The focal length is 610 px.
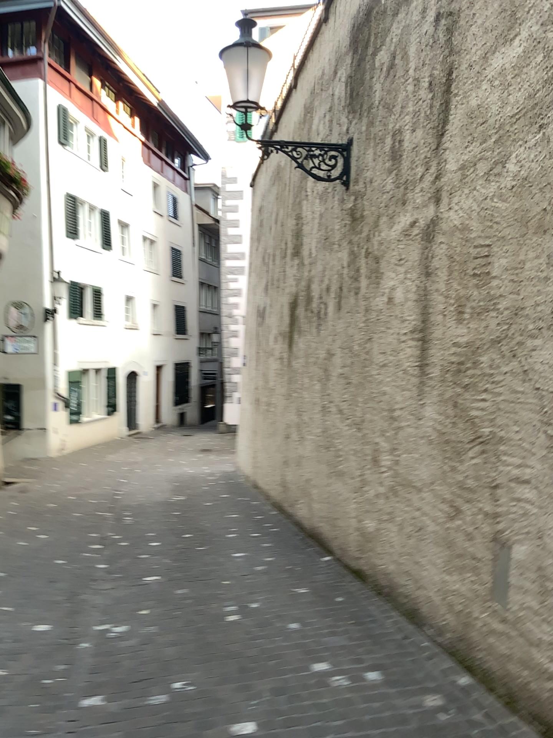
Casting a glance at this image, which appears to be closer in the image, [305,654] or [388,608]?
[305,654]

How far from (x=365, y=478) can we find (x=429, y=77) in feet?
9.21

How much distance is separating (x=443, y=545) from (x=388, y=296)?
1.78 metres

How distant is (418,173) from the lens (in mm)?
3908

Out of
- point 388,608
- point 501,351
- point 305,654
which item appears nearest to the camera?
point 501,351

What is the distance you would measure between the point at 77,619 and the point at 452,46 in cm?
428

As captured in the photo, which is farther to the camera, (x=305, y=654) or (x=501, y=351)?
(x=305, y=654)

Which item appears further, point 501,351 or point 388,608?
point 388,608

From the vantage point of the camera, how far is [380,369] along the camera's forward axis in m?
4.45

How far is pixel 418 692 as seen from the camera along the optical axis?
290cm

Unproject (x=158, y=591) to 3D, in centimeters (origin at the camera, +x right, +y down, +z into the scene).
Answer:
(-90, 177, 471)

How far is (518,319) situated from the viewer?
2.67m

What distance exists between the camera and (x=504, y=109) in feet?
9.29

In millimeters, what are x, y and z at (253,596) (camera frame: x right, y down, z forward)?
(-159, 1709, 4449)

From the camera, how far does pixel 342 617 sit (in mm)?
3963

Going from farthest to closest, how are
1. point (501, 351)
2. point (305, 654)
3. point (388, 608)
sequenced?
point (388, 608) → point (305, 654) → point (501, 351)

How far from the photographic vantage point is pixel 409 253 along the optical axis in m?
3.99

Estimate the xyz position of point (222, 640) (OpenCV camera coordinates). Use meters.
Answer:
(-0.32, 1.66, 3.65)

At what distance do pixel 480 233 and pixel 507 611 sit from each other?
1.75m

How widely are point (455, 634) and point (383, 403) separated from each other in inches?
64.4

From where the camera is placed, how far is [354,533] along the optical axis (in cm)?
492

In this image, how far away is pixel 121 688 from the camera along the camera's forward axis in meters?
3.11

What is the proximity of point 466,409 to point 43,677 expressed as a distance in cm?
265
